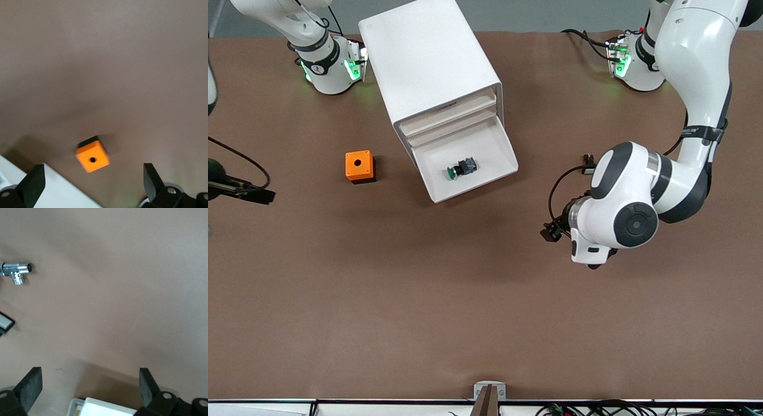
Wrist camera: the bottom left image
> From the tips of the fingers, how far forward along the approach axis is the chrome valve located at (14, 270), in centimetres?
Approx. 13.3 centimetres
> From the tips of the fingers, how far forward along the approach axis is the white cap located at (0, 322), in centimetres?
Approx. 18.5 centimetres
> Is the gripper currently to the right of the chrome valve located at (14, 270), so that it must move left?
Yes
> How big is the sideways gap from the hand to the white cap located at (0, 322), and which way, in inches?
Left: 7.8 inches
